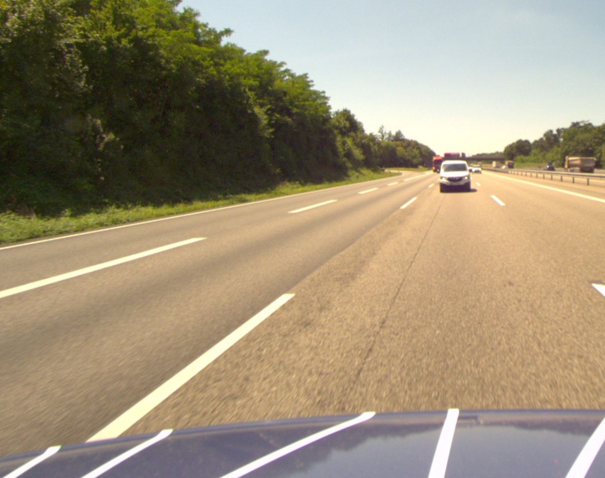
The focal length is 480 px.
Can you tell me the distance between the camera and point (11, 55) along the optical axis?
19.5m

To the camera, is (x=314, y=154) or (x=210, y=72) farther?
(x=314, y=154)

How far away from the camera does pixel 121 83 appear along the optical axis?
23768 mm

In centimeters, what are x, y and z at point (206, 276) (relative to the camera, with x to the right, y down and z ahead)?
(-135, 54, 857)

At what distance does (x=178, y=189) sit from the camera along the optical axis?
26117mm

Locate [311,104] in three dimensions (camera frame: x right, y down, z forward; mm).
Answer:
(1006, -12572, 45665)

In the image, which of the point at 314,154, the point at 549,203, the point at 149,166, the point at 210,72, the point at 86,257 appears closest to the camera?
the point at 86,257

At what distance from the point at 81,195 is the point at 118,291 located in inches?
533

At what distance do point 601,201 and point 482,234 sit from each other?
9235 millimetres

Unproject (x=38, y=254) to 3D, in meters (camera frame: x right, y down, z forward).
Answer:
(-5.10, 0.18, 12.25)

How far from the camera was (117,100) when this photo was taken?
23.8m

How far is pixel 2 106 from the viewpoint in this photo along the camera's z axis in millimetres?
19060

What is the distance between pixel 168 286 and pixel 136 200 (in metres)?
15.3

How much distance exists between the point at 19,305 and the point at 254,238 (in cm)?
537

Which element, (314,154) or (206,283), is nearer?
(206,283)

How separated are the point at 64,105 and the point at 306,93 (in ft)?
91.2

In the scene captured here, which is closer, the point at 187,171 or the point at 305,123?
the point at 187,171

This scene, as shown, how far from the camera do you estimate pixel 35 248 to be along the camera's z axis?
1313cm

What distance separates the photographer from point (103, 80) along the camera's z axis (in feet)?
77.8

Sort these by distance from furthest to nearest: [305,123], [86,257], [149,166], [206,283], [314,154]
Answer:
1. [314,154]
2. [305,123]
3. [149,166]
4. [86,257]
5. [206,283]

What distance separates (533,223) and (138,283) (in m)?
9.02

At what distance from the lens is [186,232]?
14.5 m

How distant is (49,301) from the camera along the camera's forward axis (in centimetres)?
778
